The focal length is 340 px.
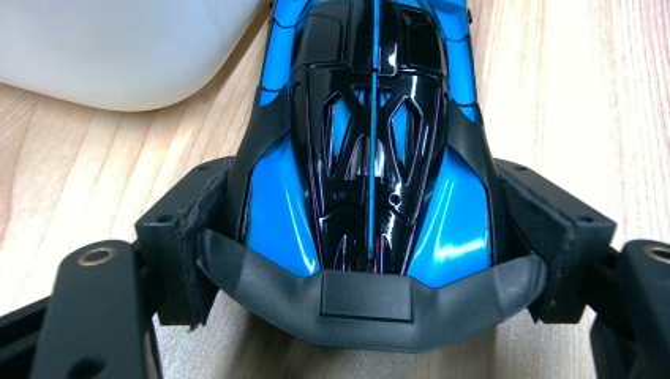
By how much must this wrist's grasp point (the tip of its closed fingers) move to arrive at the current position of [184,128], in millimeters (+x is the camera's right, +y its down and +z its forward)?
(-58, -17, 12)

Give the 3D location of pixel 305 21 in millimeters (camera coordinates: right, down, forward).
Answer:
(-8, -47, 95)

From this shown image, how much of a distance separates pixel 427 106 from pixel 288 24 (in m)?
0.049

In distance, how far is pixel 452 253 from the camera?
71mm

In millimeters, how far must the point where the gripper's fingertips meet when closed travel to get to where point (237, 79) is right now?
60

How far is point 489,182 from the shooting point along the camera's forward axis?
7.8 cm

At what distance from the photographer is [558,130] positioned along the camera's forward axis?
12.2 cm

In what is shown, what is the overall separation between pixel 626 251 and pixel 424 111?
0.154 feet

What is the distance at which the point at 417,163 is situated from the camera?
7.6 centimetres

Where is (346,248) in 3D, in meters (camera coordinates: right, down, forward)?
(0.002, 0.012, 0.070)

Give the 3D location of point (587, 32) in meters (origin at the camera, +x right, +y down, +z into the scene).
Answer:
(0.107, -0.067, 0.145)

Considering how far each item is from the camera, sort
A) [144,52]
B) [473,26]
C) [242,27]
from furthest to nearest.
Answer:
1. [473,26]
2. [242,27]
3. [144,52]

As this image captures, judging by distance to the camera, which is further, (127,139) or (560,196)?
(127,139)

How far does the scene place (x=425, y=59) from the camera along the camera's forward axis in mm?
86

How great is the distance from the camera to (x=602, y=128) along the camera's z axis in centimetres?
12.3

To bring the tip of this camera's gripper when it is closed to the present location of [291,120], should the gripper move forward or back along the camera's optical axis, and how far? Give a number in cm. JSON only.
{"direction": "back", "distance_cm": 2.6}

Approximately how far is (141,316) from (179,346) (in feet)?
0.160

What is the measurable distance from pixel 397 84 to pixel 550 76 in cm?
8.9

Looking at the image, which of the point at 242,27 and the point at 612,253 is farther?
the point at 242,27

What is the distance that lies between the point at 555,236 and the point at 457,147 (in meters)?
0.028

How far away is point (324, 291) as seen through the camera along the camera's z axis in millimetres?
61

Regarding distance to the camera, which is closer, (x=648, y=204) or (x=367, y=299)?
(x=367, y=299)

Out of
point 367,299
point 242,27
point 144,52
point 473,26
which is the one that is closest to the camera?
point 367,299

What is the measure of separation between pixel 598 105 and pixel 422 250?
109 millimetres

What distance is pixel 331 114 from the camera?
0.260ft

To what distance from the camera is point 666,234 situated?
0.348 ft

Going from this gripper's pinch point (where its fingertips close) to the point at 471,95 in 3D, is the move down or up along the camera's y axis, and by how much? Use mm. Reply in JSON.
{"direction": "up", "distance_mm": 20}
